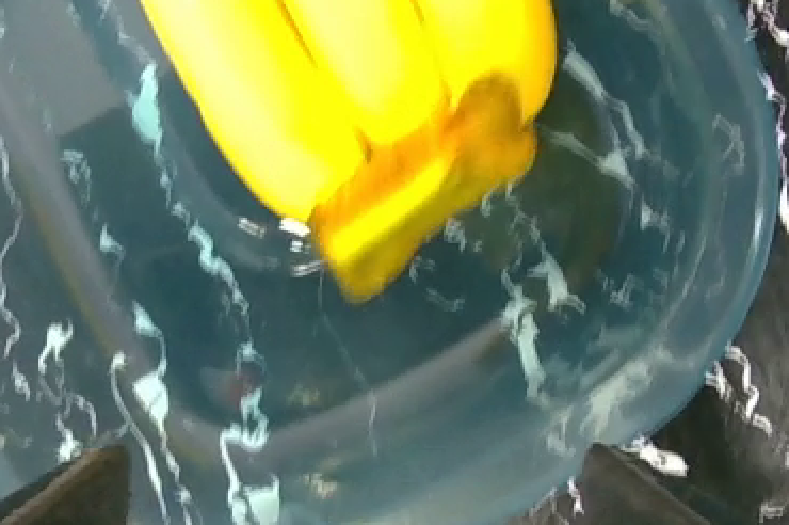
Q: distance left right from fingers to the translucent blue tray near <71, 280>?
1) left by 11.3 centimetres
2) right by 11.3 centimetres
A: 1
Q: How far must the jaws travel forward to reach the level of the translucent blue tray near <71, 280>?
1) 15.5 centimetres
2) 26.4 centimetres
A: 1
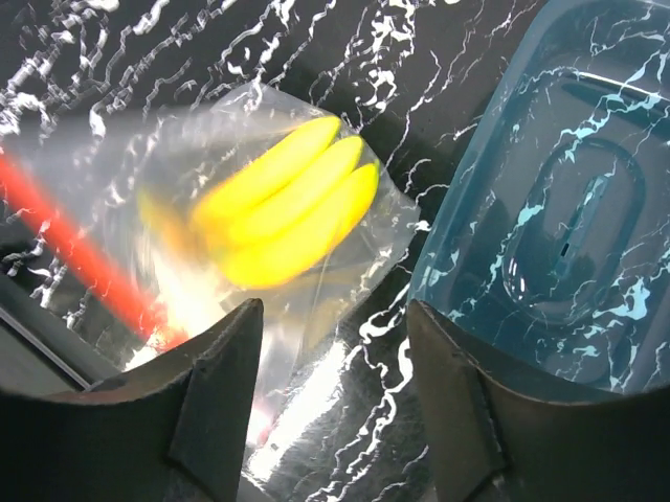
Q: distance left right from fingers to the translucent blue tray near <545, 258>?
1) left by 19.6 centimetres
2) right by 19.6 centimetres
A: 2
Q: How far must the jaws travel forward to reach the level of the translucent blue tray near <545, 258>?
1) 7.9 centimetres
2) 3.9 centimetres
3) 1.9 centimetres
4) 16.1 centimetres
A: 4
